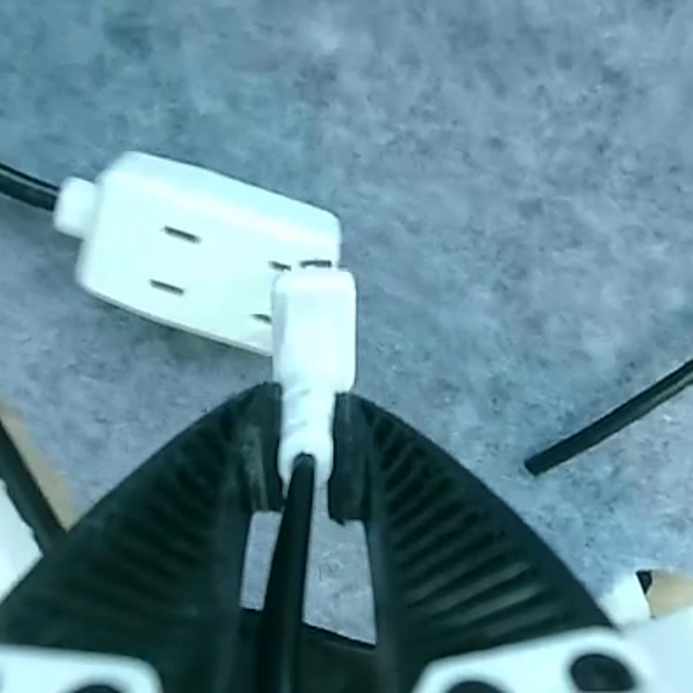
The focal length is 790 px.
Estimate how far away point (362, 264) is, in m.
0.176
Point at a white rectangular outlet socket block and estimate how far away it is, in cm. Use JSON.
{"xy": [199, 255], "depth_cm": 15.6}
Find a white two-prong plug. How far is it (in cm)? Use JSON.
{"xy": [314, 314], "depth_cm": 13.6}
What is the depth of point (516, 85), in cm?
15.9
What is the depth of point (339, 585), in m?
0.212
